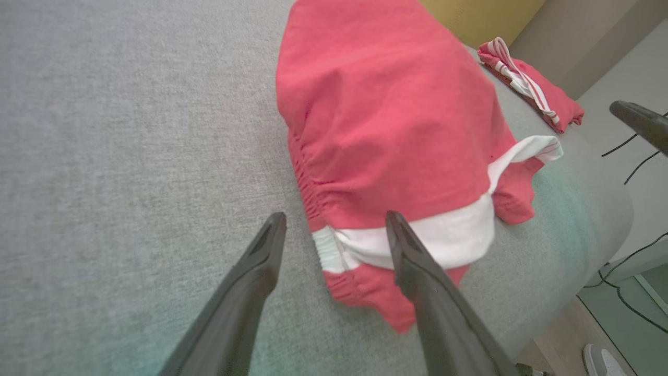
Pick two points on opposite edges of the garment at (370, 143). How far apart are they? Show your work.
True span: about 13.1 cm
Edge pixels: (279, 52), (483, 256)
Apparent span = sqrt((483 - 279)^2 + (256 - 52)^2) = 288 px
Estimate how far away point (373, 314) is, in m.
0.126
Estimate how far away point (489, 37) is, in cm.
70.6
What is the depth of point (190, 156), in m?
0.124
